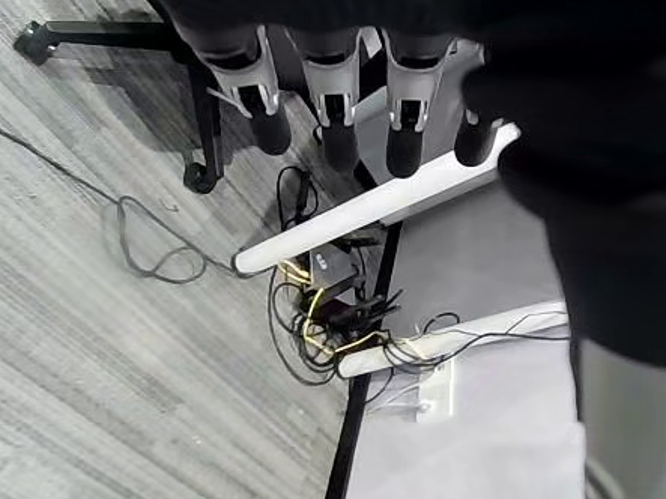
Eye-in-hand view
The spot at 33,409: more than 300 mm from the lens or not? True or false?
true
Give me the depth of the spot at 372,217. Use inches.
Estimated at 31.8 in.
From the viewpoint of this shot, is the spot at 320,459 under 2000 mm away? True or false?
true
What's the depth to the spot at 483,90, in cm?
Roughly 6.1 cm.
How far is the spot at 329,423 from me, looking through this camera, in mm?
The spot at 329,423 sits about 1005 mm away.
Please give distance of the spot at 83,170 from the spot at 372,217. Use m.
Best guess: 0.450 m.
